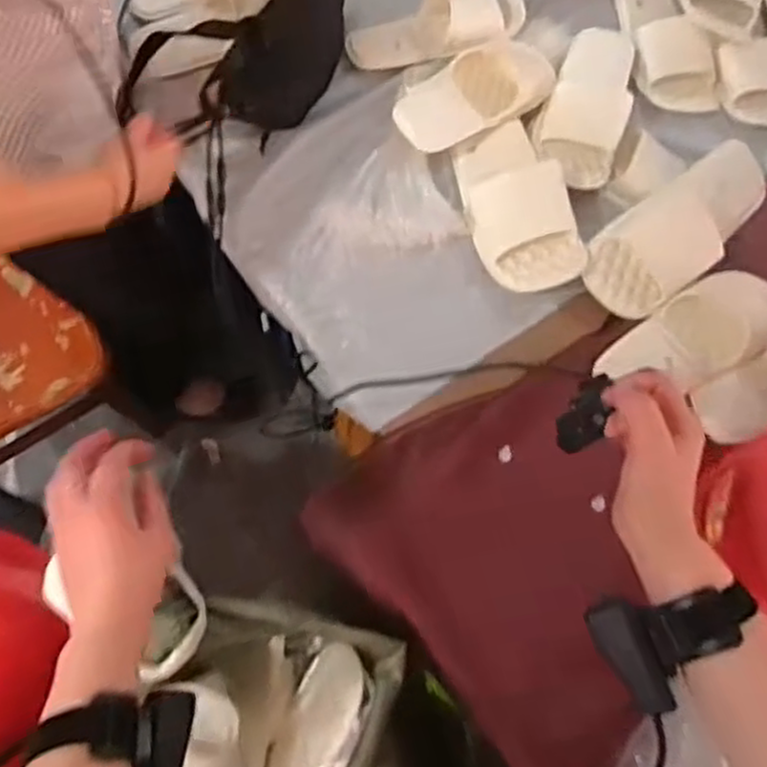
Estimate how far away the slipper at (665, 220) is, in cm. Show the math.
Edge pixels: (591, 295), (761, 167)
Real size parallel to the image plane ≈ 24.8 cm
Size in pixels = √((761 − 591)² + (295 − 167)²) = 213 px
Focal length ≈ 750 px
Depth = focal length × real size / size in pixels = 750 × 24.8 / 213 = 87.3 cm
